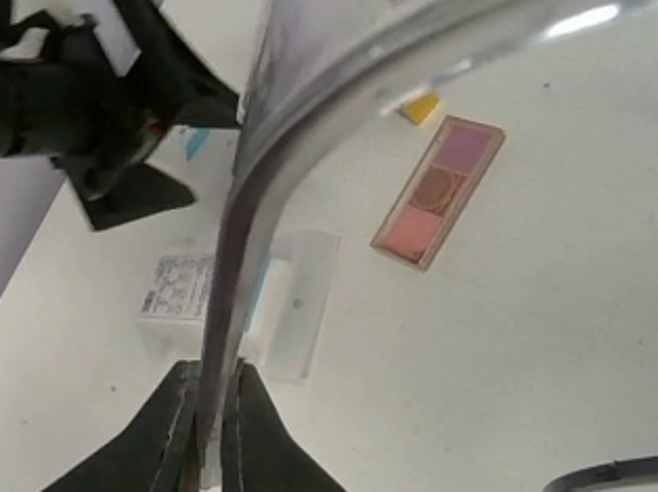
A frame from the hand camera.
Question: depth from camera for the palette at x=464, y=149
Measure in millimeters. A rough figure will do. Say it as you would aloud.
Answer: five hundred forty-one millimetres

Question: How much does the palette at x=464, y=149 measure along its longest side? Measure in millimeters. A rough figure will do. Say it as you would aloud.
Answer: one hundred four millimetres

